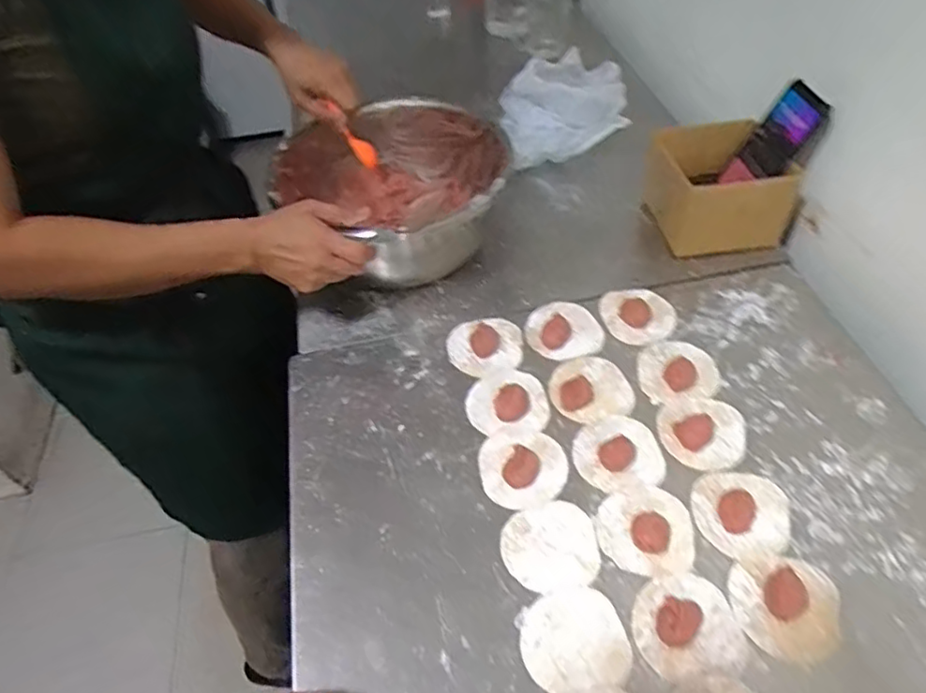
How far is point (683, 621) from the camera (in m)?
0.485
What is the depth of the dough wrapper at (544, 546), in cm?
55.4
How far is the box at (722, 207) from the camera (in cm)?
78.4
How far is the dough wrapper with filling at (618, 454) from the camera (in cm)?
60.7
